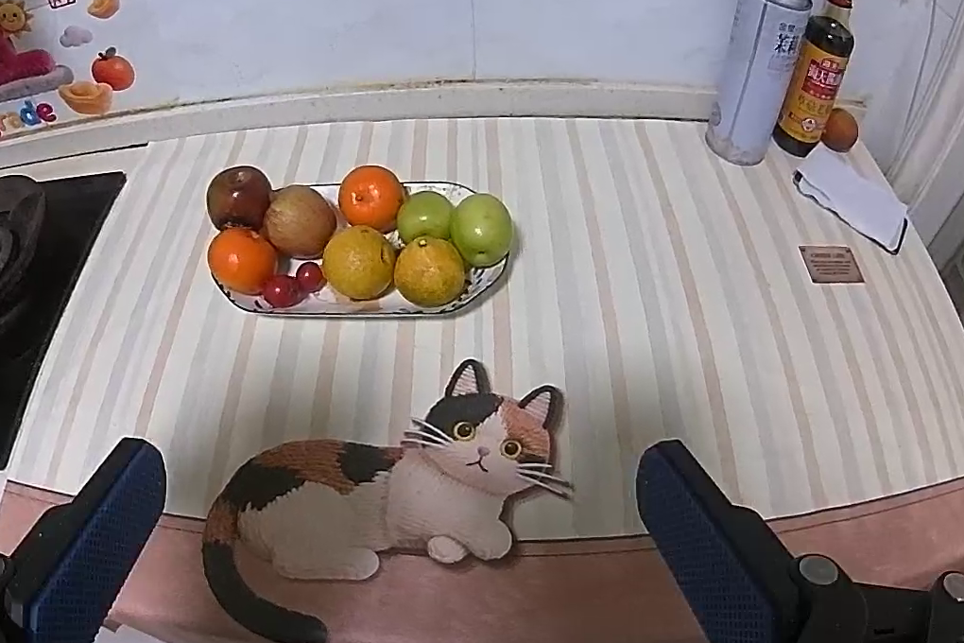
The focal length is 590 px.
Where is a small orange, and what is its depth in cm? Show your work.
Position in the image: (373, 193)
Opposite edges: (339, 188), (401, 204)
Apparent size = sqrt((401 - 339)^2 + (204 - 188)^2) = 64 px
Real size: about 6.1 cm
Depth = focal length * real size / apparent size = 590 * 6.1 / 64 = 56.2 cm
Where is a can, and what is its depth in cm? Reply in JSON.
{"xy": [772, 13], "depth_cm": 44.6}
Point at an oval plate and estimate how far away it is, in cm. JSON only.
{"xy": [326, 304], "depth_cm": 52.3}
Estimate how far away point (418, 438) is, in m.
0.45
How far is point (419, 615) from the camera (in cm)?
36.0
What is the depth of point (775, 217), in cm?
54.3
